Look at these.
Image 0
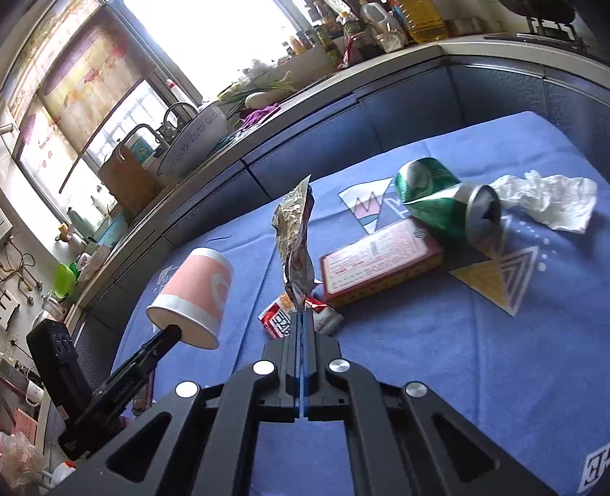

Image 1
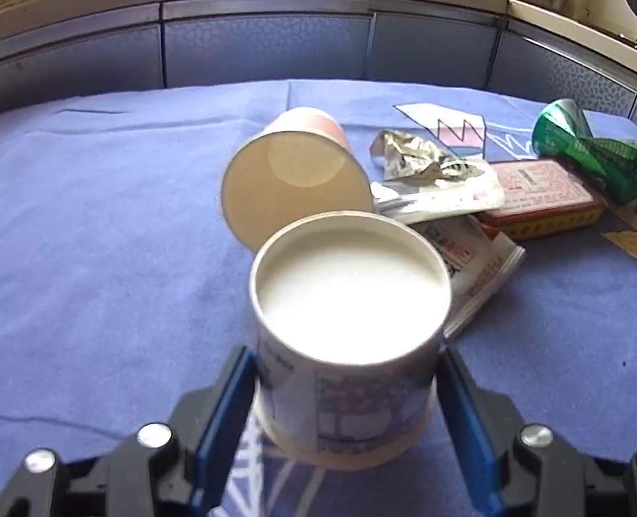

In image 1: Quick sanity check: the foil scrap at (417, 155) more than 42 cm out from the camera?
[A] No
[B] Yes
[A] No
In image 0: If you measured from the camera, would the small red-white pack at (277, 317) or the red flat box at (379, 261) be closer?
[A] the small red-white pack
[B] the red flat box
[B] the red flat box
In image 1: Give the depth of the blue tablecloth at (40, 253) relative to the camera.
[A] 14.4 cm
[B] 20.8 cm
[B] 20.8 cm
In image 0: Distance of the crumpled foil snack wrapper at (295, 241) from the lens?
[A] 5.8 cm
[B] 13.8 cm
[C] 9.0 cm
[B] 13.8 cm
